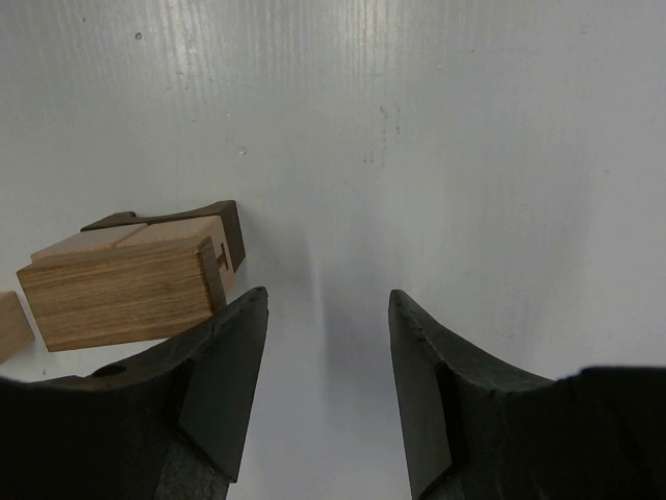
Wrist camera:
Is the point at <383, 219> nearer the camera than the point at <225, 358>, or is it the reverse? point at <225, 358>
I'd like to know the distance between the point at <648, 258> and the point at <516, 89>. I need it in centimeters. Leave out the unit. 11.3
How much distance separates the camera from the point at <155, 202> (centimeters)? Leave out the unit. 19.5
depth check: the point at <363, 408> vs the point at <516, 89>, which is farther point at <363, 408>
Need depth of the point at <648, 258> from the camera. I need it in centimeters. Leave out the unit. 20.6
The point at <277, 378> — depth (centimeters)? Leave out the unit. 22.7
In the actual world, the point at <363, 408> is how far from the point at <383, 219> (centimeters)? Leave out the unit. 11.2
